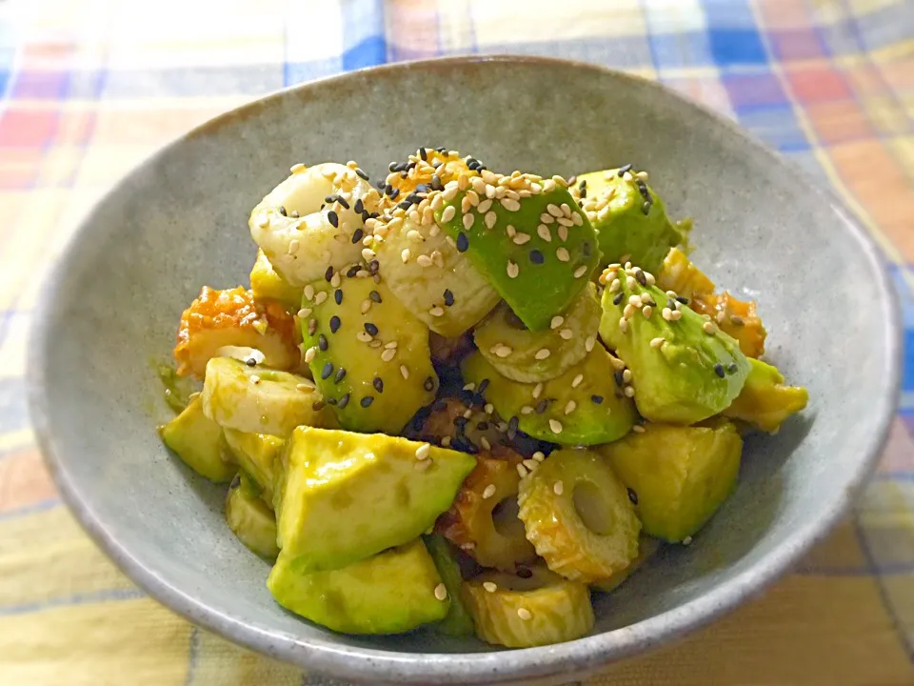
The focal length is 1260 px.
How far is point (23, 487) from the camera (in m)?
0.28
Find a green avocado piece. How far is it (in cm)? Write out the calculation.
Position in the image: (361, 494)
Opposite edges: (277, 516), (475, 463)
Span in the image = √((475 - 277)² + (516 - 463)²) = 205 px
True span ≈ 3.5 cm
Distance from the camera = focal length · true span / span in the image = 1260 · 3.5 / 205 = 21.5 cm
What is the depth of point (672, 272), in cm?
26.3
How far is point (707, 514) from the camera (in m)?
0.24
